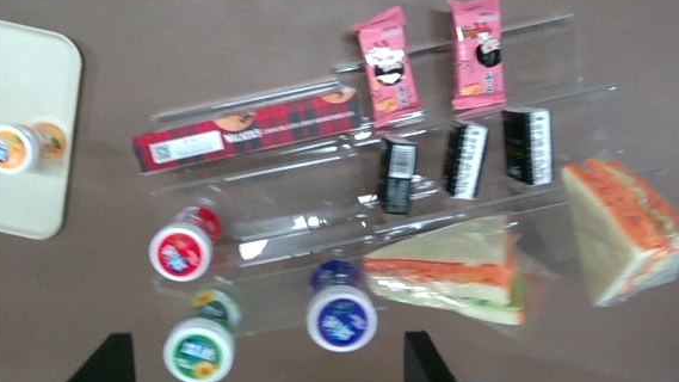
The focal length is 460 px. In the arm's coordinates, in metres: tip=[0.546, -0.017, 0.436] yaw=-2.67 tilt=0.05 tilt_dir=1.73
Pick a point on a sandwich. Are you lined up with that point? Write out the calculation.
Sandwich: at (627, 238)
Going straight down, the gripper lands at: (301, 159)
Offset right in the image ≈ 0.262 m
Offset up in the image ≈ -0.036 m
Image right, in the arm's axes = (cos(yaw), sin(yaw)) = (cos(-2.67), sin(-2.67)) = (-0.891, -0.454)
Image up, in the arm's axes = (-sin(yaw), cos(yaw)) = (0.454, -0.891)
Move = offset right · image right + offset up · image up = 0.262 · (-0.891, -0.454) + (-0.036) · (0.454, -0.891) = (-0.250, -0.087) m
Goal = tip + move = (0.546, -0.017) + (-0.250, -0.087) = (0.296, -0.104) m
Length of the move = √((-0.250)² + (-0.087)²) = 0.265 m
Lined up (within 0.02 m)? 0.265 ≥ 0.02, so no
